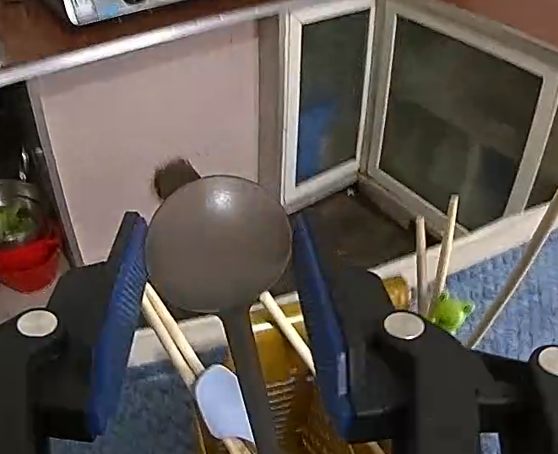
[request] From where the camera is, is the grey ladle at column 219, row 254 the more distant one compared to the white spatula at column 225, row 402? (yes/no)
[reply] No
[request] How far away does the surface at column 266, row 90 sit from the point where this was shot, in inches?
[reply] Roughly 51.2in from the viewpoint.
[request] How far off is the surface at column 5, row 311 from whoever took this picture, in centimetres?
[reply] It's roughly 115.6cm from the lens.
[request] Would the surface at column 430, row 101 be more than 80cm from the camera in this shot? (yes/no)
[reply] Yes
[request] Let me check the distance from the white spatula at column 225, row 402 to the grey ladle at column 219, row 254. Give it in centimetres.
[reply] It comes to 17.0cm.
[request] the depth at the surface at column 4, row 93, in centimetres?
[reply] 102.2cm from the camera.
